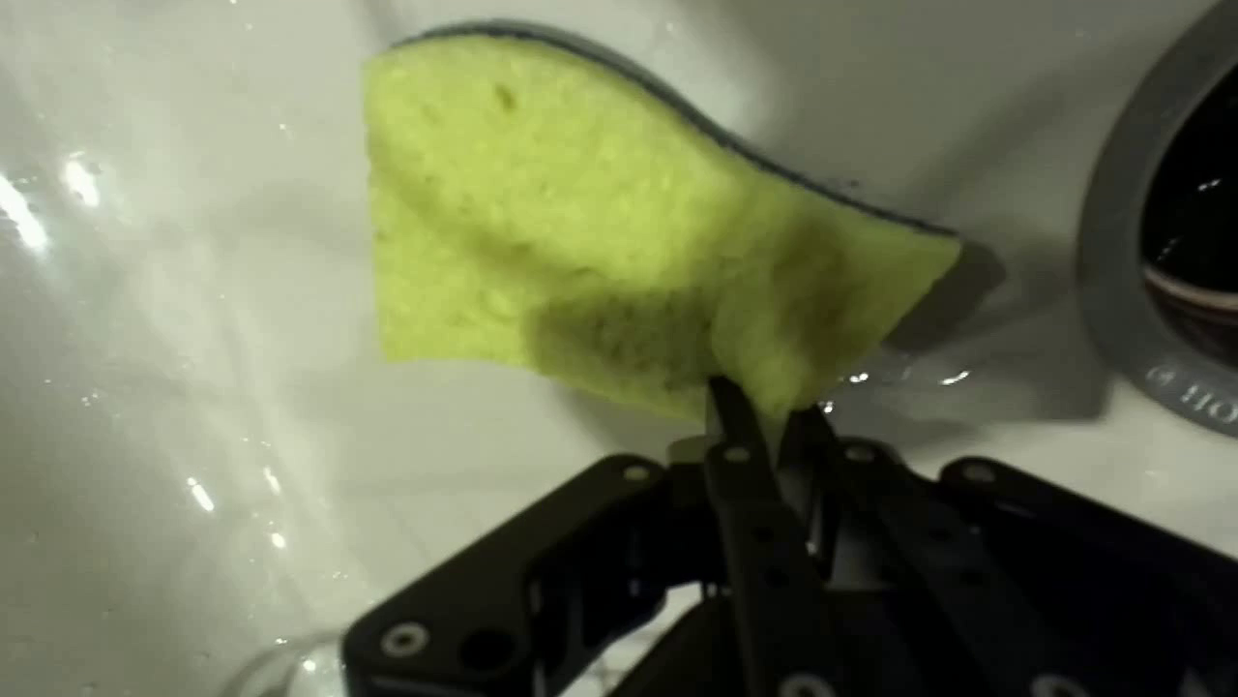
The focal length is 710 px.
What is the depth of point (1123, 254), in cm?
13.8
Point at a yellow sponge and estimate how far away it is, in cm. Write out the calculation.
Pixel: (522, 184)
Edges: (611, 401), (678, 96)
Apparent span = √((678 - 611)² + (401 - 96)²) = 312 px
Real span ≈ 7.2 cm
Distance from the camera = focal length · real span / apparent span = 710 · 7.2 / 312 = 16.4 cm
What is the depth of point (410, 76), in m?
0.149
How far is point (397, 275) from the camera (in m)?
0.175
